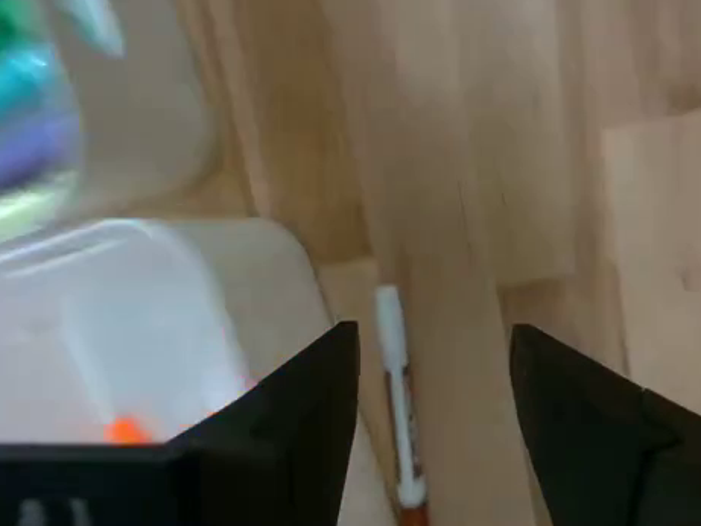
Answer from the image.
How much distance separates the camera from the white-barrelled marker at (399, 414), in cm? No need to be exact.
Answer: 20
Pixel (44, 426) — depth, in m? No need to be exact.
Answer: 0.23
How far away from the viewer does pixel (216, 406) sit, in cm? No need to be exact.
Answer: 22
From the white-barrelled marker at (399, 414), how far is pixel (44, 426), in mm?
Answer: 155
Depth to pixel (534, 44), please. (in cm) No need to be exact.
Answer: 16
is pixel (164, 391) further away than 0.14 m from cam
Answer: Yes.
